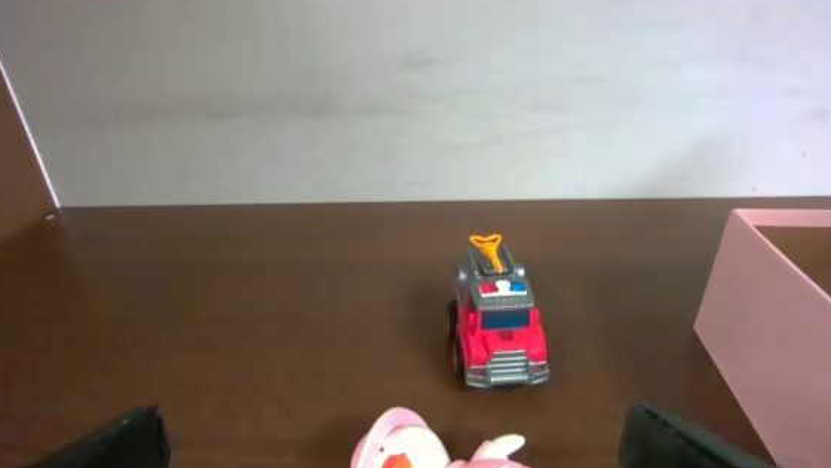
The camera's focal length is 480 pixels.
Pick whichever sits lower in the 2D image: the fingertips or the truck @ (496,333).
the fingertips

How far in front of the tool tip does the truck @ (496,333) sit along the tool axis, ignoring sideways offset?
0.201 meters

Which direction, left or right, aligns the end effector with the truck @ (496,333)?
right

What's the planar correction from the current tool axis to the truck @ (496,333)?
0.067 meters right, 0.117 meters down

